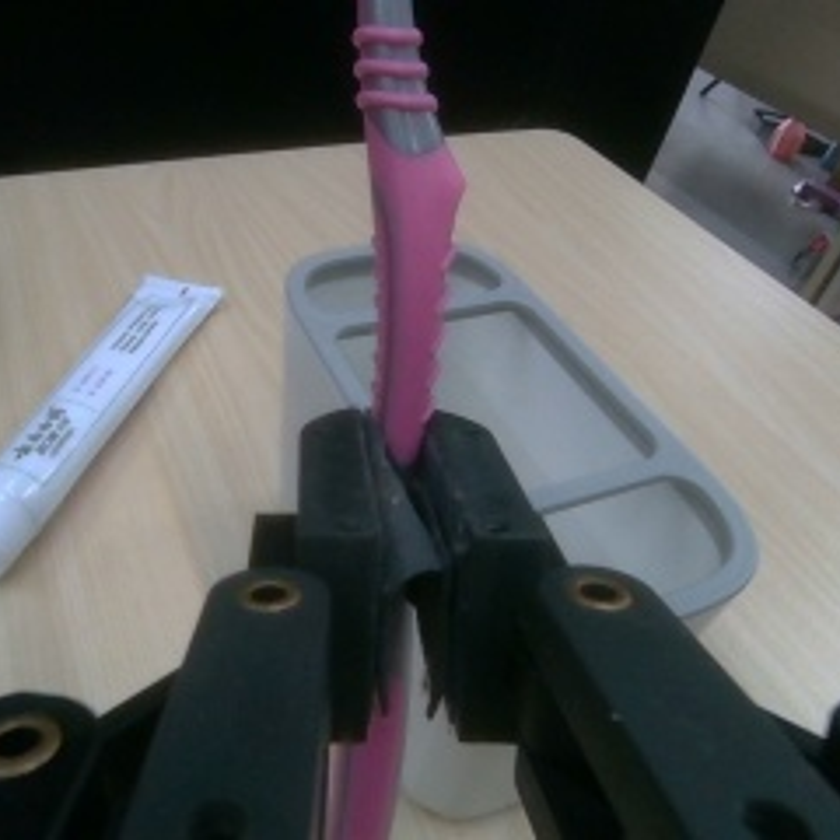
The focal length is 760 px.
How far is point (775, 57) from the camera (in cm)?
153.7
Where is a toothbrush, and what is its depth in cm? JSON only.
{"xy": [414, 166], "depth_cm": 8.4}
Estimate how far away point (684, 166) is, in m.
2.076
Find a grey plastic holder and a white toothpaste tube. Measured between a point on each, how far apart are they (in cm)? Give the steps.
Grey plastic holder: pixel (635, 505), depth ≈ 20.0 cm
White toothpaste tube: pixel (5, 509), depth ≈ 26.9 cm
Offset across the image ≈ 19.4 cm
Depth offset = 26.9 - 20.0 = 6.9 cm
Straight-line distance = √(offset across the image² + depth offset²) = √(19.4² + 6.9²) = 20.6 cm
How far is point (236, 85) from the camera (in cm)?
82.7
